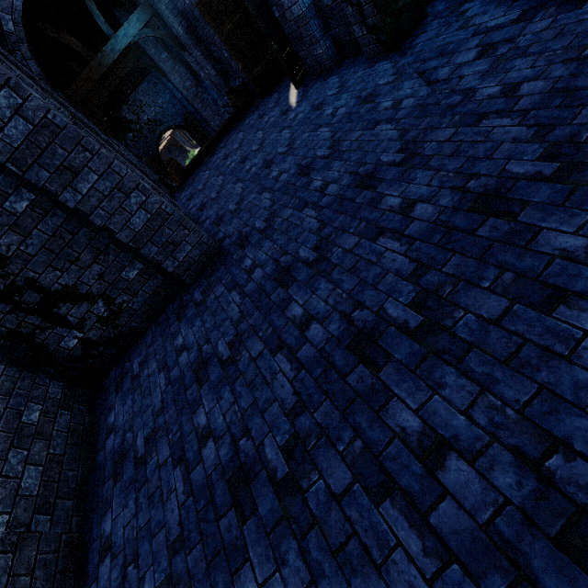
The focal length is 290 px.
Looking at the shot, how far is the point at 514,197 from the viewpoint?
2221 millimetres

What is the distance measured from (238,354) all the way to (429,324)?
2014mm

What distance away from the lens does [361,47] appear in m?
5.37

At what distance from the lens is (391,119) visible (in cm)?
389

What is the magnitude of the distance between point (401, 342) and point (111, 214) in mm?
4048

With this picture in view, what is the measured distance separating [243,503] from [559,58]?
4709 mm

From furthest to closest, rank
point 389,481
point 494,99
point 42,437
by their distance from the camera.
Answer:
point 42,437 → point 494,99 → point 389,481

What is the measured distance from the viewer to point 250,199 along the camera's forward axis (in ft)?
17.9

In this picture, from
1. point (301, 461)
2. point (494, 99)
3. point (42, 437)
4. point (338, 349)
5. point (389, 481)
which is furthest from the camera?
point (42, 437)

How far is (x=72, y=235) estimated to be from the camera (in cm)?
416

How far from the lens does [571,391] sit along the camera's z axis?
1.47 meters

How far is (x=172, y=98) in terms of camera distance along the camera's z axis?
18.4 metres

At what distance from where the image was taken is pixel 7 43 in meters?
8.58

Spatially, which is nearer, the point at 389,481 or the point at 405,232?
the point at 389,481

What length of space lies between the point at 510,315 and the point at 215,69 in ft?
43.3

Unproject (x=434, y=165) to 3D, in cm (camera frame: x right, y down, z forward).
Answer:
(140, -128, 294)

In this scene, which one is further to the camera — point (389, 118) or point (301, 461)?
point (389, 118)

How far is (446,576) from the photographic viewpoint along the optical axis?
1.40 m

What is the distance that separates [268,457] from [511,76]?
4249mm

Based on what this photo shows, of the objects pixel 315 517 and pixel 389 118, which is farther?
pixel 389 118

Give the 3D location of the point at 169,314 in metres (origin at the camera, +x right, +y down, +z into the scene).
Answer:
(-2.09, 0.35, 4.95)

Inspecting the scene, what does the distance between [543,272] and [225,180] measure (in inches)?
262

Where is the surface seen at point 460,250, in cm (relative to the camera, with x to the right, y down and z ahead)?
(129, -34, 227)
